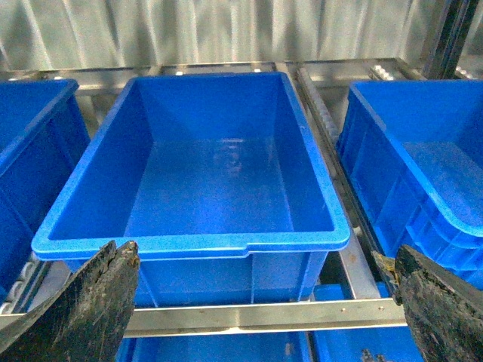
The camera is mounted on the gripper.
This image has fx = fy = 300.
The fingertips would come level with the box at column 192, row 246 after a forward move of 16 centimetres.
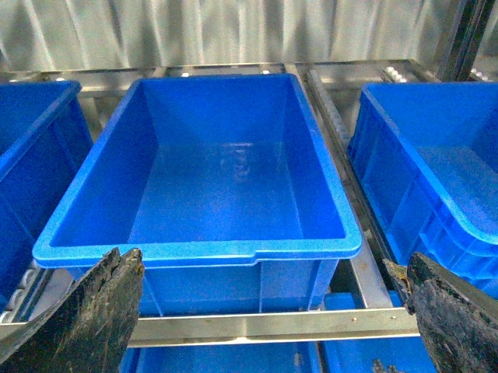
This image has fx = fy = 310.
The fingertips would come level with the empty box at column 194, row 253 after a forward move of 16 centimetres.
